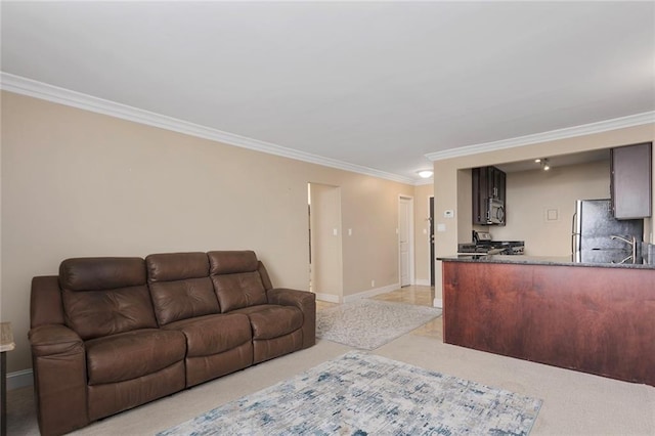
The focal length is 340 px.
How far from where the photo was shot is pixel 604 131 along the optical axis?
3928 millimetres

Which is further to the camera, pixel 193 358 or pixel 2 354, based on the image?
pixel 193 358

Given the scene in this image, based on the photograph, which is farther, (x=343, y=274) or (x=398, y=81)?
(x=343, y=274)

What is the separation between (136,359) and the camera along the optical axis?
231cm

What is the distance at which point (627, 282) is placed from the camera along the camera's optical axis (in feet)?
9.09

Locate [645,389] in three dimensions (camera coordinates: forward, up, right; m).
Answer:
(2.60, -1.30, 2.41)

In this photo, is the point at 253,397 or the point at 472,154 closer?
the point at 253,397

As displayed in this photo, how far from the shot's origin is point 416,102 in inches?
126

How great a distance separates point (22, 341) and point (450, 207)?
513 cm

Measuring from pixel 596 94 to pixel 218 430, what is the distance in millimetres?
4016

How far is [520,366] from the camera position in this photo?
3.05 m

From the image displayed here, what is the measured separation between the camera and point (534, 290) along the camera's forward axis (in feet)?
10.4

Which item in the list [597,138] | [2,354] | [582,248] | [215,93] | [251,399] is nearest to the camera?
[2,354]

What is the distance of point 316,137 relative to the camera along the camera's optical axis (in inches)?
170

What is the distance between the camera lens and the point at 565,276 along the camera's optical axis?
3035 mm

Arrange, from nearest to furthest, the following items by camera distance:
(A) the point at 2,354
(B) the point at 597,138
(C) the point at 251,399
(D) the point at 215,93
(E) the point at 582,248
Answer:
(A) the point at 2,354 → (C) the point at 251,399 → (D) the point at 215,93 → (B) the point at 597,138 → (E) the point at 582,248

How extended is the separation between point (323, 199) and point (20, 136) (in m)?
4.16

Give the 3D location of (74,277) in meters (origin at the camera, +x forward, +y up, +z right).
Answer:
(2.69, -0.47, -1.99)

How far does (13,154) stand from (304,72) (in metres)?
2.39

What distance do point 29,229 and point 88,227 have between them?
0.40m

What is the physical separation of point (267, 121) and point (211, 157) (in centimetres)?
86

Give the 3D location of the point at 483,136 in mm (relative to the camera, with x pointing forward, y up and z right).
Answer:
(4391, 1043, 2001)

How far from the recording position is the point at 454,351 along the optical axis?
3.45 meters
